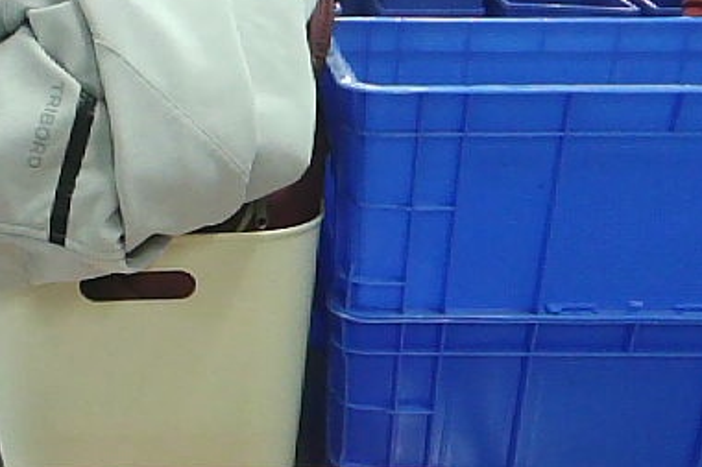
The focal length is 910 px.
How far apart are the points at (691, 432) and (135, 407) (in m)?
0.418
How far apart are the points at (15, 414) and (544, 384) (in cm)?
38.6
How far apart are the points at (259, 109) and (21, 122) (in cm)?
13.5
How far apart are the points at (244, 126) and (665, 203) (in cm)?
30.2
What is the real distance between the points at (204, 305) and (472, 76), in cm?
41.2
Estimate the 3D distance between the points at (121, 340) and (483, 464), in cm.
29.3
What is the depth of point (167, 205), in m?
0.505
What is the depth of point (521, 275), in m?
0.631
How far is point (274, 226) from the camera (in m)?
0.622
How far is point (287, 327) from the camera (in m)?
0.641
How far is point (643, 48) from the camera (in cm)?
85.0
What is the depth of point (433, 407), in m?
0.674
